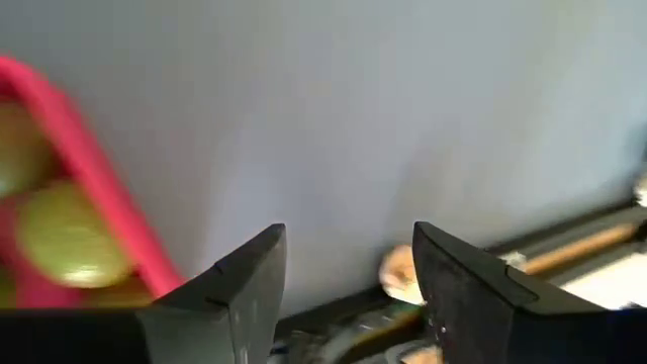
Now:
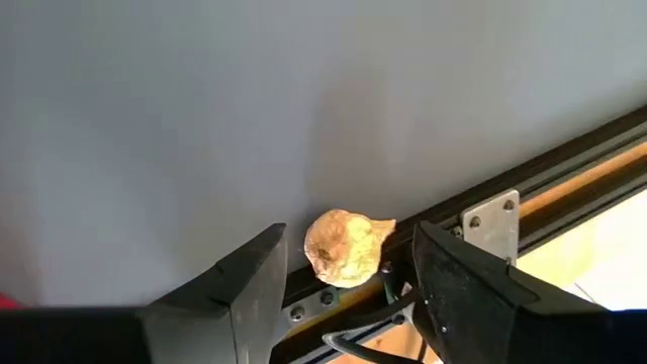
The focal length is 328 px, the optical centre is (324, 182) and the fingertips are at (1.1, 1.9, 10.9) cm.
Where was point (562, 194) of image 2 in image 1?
[555, 263]
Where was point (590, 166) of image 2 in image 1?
[575, 242]
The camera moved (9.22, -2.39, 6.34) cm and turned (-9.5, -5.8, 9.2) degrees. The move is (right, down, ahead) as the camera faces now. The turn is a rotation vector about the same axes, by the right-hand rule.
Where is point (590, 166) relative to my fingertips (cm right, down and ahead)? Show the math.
In image 1: (575, 242)
Lens distortion: small
With the camera's turn undone = (575, 242) rotated by (9.5, 5.8, -9.2) degrees = (633, 143)
Disparity in x = 633 − 590 = 43 px
Pixels from centre = 633 − 324 = 309 px
Depth = (focal length × move right − pixels from centre × move ahead) / disparity = (328 × 9.22 − 309 × 6.34) / 43 = (3024.16 − 1959.06) / 43 = 1065.1 / 43 = 24.8 cm
Right of the camera ≈ 20.4 cm
Down from the camera ≈ -1.3 cm
From the fingertips = (right, down, depth) − fingertips = (20.4, -1.3, 24.8) − (1.1, 1.9, 10.9) = (19.3, -3.2, 13.9) cm
Would closing now pinch that exact spot? no
